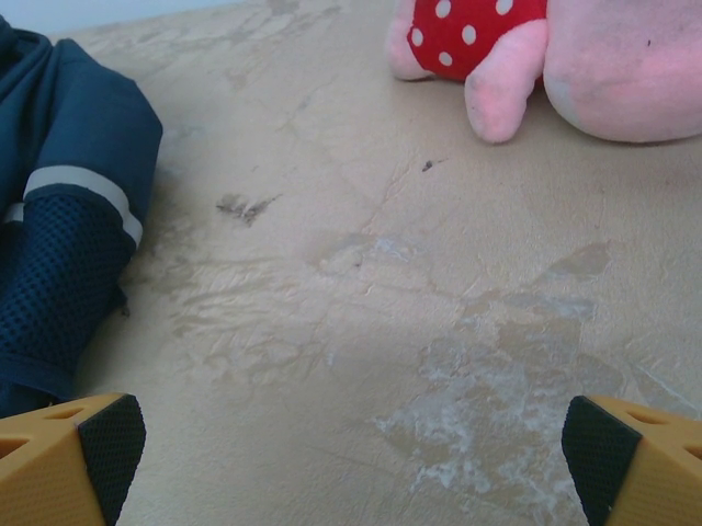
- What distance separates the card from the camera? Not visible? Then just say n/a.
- n/a
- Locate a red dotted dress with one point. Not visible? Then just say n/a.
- (465, 35)
